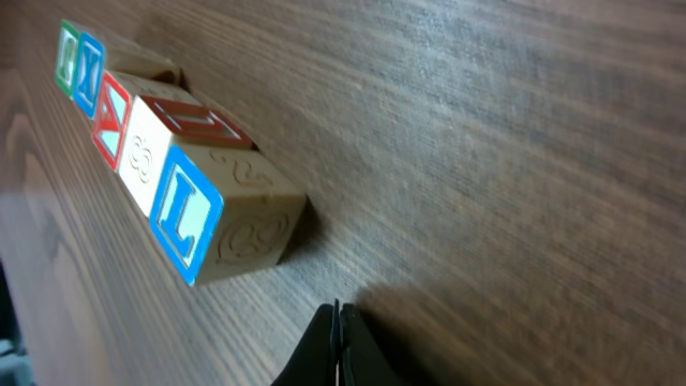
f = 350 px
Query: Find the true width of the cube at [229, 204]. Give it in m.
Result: 0.042 metres
